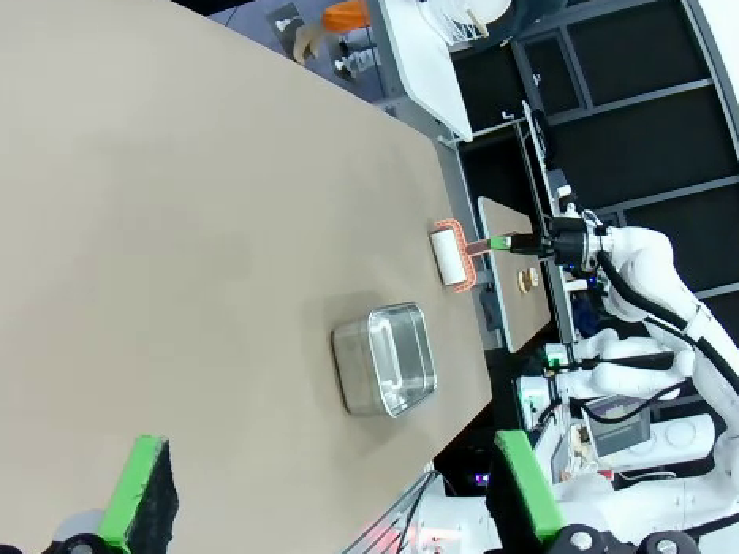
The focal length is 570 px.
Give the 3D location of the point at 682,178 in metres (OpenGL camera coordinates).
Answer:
(2.373, 0.748, -3.866)

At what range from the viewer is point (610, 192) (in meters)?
4.166

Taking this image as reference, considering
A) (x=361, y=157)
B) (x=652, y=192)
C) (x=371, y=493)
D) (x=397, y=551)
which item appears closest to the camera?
(x=371, y=493)

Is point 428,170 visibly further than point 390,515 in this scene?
Yes

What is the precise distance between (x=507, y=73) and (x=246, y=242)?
4465 mm

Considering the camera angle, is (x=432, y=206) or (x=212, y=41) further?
(x=432, y=206)

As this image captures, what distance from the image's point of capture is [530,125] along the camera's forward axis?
165.47 inches

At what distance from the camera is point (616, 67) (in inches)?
157.73

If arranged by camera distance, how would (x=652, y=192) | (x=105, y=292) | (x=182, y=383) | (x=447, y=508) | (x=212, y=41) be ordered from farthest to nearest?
1. (x=652, y=192)
2. (x=447, y=508)
3. (x=212, y=41)
4. (x=182, y=383)
5. (x=105, y=292)

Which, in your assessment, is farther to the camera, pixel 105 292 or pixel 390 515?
pixel 390 515

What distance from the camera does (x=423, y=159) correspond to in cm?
114.8

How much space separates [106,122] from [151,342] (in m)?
0.179

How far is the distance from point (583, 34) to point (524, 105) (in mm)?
816

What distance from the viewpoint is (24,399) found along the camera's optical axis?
302 millimetres

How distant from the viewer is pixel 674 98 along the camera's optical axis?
3.805 metres

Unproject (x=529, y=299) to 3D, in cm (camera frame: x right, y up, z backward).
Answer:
(73.6, -10.3, -257.9)

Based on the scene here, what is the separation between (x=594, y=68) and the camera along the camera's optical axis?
4.104 m

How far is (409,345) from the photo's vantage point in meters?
0.769

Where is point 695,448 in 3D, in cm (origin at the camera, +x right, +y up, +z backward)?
(267.3, -136.4, -402.0)

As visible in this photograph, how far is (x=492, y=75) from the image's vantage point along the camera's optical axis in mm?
4557

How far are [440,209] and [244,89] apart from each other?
0.640 meters

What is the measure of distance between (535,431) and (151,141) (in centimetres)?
200.6

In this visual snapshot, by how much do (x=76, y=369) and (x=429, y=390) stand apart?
0.502 m
